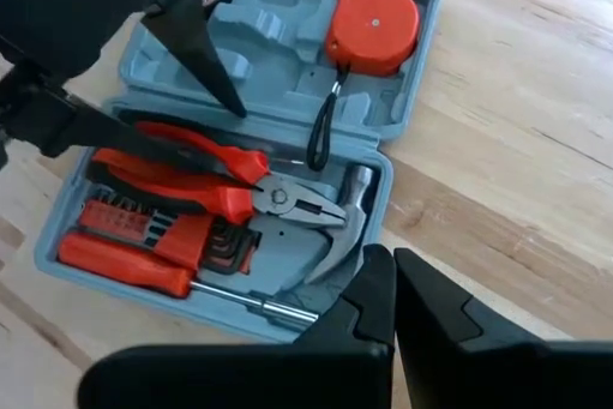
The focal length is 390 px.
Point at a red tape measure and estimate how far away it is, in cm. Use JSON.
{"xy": [372, 30], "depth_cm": 24.8}
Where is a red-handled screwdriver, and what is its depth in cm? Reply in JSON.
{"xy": [145, 265], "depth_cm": 22.9}
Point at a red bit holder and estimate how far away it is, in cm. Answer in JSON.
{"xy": [118, 218], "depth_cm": 24.1}
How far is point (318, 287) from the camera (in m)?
0.22
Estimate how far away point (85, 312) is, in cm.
25.3
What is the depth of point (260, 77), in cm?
27.1
